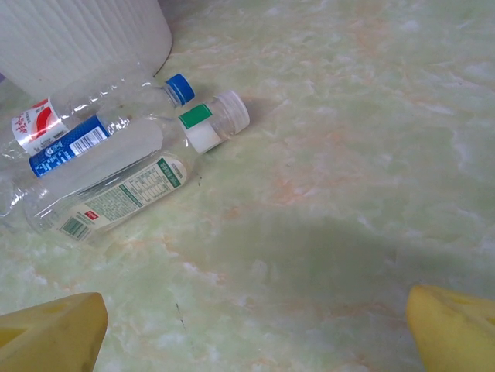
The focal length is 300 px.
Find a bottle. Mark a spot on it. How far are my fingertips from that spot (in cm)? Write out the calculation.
Where the fingertips would meet: at (255, 304), depth ≈ 9.3 cm
Bottle: at (83, 213), depth ≈ 25.2 cm
Ahead = object depth - fingertip depth = 25.2 - 9.3 = 15.9 cm
Right of the fingertips ≈ -14.2 cm
Down from the fingertips ≈ -1.4 cm
Total distance = sqrt(ahead^2 + right^2 + down^2) = sqrt(15.9^2 + (-14.2)^2 + (-1.4)^2) = 21.4 cm
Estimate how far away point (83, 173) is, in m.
0.260
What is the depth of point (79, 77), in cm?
36.0
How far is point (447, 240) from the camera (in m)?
0.207
